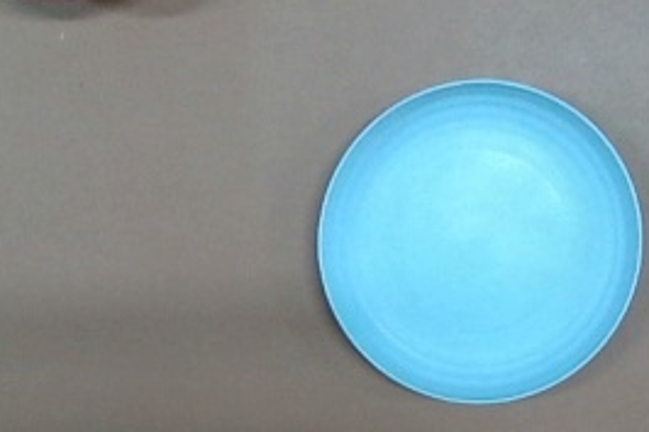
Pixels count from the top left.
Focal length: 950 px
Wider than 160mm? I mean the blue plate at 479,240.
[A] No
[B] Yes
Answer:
B
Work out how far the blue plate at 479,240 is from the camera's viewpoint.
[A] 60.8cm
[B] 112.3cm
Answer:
A
